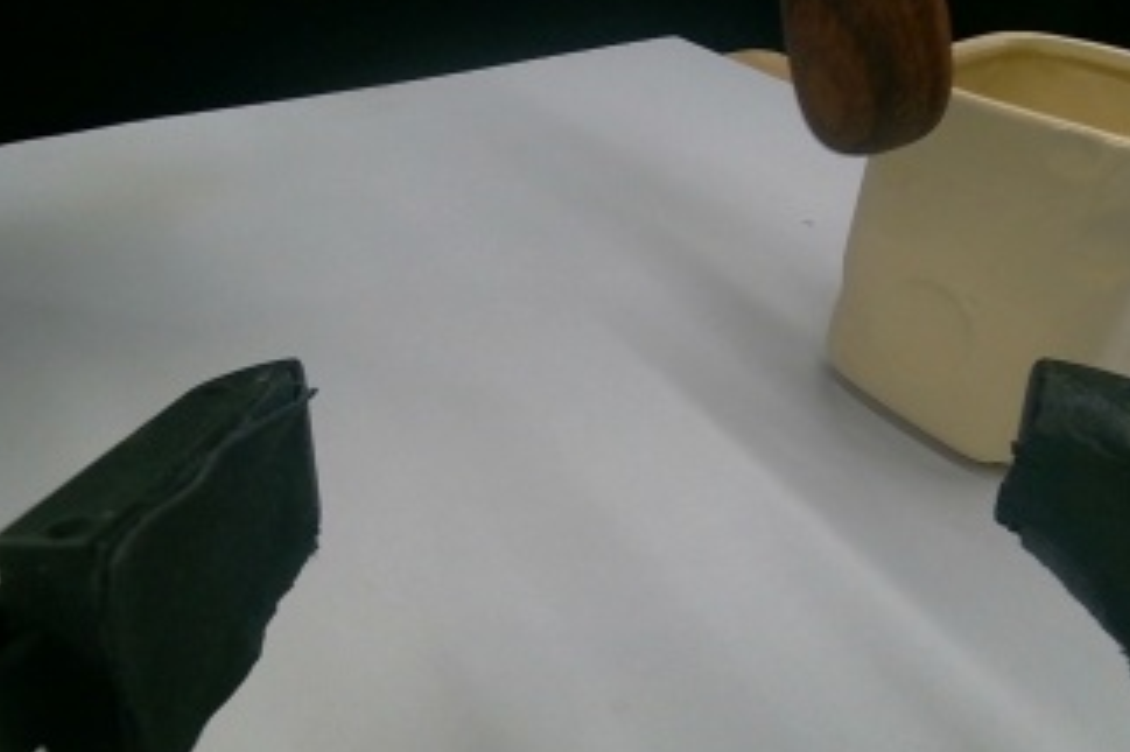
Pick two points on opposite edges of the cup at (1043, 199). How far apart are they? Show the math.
Real size ~ 13.0 cm
Opposite edges: (915, 424), (1128, 51)
Size in the image = sqrt((1128 - 915)**2 + (424 - 51)**2) = 430 px
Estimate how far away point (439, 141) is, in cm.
44.2
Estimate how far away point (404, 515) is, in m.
0.22
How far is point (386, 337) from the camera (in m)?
0.29
